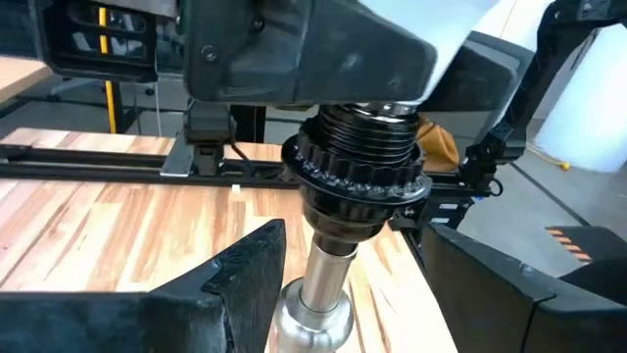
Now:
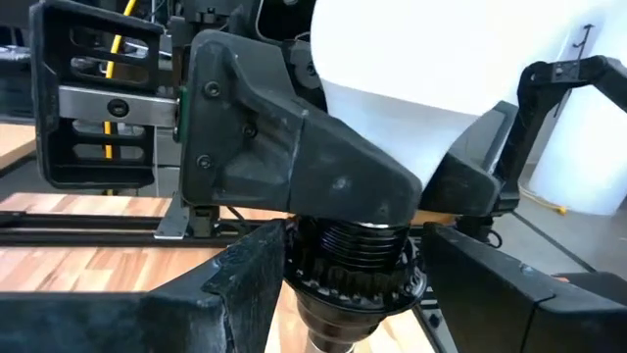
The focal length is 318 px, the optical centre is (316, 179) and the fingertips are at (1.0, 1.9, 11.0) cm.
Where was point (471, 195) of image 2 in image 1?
[486, 89]
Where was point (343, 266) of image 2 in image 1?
[351, 159]
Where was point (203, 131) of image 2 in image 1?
[207, 18]
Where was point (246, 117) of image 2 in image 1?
[252, 5]
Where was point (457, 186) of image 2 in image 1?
[471, 81]
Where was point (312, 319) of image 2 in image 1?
[317, 219]
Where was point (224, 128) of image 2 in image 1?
[230, 14]
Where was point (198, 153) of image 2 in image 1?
[202, 44]
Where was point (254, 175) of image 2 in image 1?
[261, 67]
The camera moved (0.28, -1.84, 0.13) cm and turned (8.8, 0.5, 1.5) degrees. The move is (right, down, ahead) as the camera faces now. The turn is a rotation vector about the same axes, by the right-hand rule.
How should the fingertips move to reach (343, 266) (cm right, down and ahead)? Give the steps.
Match in image 1: (351, 159)
Lens distortion: small
Corrected for the turn = (351, 159) rotated by (-8.8, -0.5, -1.5) degrees = (348, 207)
Shift in y = 207 - 266 = -59 px
Pixels from centre = 207 - 179 = 28 px
Depth = (focal length * move down - pixels from centre * move ahead) / shift = (318 * (-1.84) - 28 * 0.13) / (-59) = (-585.12 - 3.64) / (-59) = -588.76 / (-59) = 10.0 cm
Right of the camera = (x - centre x) * depth / focal length = (343 - 316) * 10.0 / 318 = 0.8 cm
Down from the camera = (y - centre y) * depth / focal length = (266 - 179) * 10.0 / 318 = 2.7 cm
From the fingertips = (right, down, depth) - fingertips = (0.8, 2.7, 10.0) - (1.0, 1.9, 11.0) = (-0.2, 0.8, -1.0) cm
Between the fingers? yes
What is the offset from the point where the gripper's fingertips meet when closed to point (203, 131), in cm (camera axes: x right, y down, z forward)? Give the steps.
Match in image 1: (207, 18)
Lens distortion: small
Corrected for the turn = (207, 18) rotated by (-8.8, -0.5, -1.5) degrees = (207, 78)
Shift in y = 78 - 131 = -53 px
Pixels from centre = 78 - 179 = -101 px
Depth = (focal length * move down - pixels from centre * move ahead) / shift = (318 * (-1.84) - (-101) * 0.13) / (-53) = (-585.12 - (-13.13)) / (-53) = -571.99 / (-53) = 10.8 cm
Right of the camera = (x - centre x) * depth / focal length = (203 - 316) * 10.8 / 318 = -3.8 cm
Down from the camera = (y - centre y) * depth / focal length = (131 - 179) * 10.8 / 318 = -1.6 cm
From the fingertips = (right, down, depth) - fingertips = (-3.8, -1.6, 10.8) - (1.0, 1.9, 11.0) = (-4.8, -3.5, -0.2) cm
Between the fingers? no
